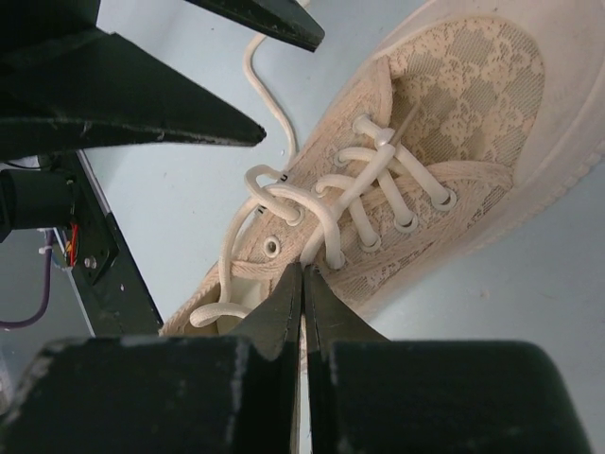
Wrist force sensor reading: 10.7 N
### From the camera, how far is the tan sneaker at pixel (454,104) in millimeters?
144 mm.

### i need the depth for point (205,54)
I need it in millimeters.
281 mm.

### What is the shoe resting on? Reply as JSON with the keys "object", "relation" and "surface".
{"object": "shoe", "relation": "on", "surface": "pale grey surface"}

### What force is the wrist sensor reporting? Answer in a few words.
10.7 N

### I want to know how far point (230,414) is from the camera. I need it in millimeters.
32 mm.

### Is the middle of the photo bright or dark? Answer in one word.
Bright

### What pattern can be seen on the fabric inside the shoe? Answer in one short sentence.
It has a lacy, floral-looking pattern.

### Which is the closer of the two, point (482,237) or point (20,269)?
Point (482,237).

